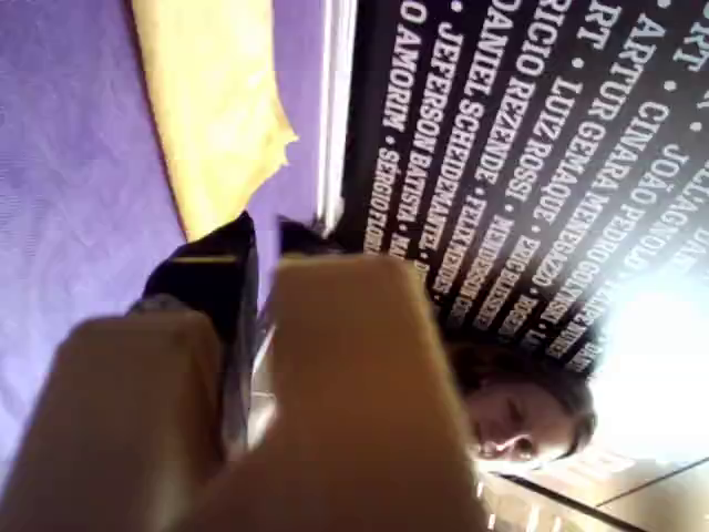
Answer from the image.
front-most of pixel (552, 389), pixel (687, 160) = pixel (687, 160)
pixel (617, 147) depth estimate (mm) = 622
pixel (552, 389) ↔ pixel (687, 160) distance (mm) = 465
3D dist pixel (585, 81) to pixel (468, 19) (mm) = 133
measured distance pixel (667, 51) to pixel (617, 147) (mm) = 117
